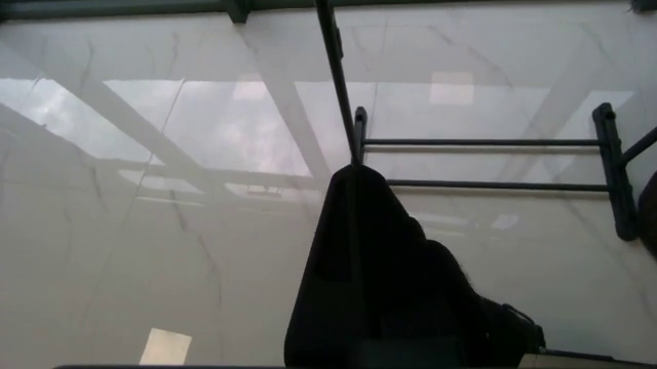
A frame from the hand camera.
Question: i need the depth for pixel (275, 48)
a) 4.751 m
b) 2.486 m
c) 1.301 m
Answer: c

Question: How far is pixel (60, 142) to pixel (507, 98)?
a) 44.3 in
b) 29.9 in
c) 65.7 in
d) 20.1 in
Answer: c

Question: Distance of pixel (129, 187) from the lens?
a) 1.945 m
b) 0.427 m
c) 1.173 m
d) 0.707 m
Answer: c

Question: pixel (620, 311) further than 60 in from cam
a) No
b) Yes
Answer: a

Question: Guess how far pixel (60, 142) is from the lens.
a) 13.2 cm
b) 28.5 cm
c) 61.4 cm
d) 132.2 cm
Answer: d

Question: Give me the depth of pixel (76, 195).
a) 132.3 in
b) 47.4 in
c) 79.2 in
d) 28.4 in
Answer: b

